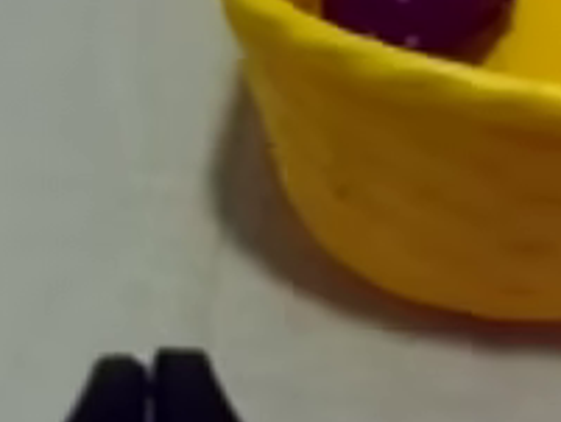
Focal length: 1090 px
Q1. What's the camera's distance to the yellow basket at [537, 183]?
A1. 253 millimetres

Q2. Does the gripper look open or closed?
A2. The gripper looks closed, or nearly so, as its two black tips are right next to each other.

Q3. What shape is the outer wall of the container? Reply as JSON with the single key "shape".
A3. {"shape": "curved"}

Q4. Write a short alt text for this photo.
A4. A yellow container with a dark purple object inside sits on a pale surface, with black gripper tips in the lower left.

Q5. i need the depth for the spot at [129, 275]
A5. 320 millimetres

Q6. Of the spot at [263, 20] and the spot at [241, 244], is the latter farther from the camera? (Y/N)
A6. Y

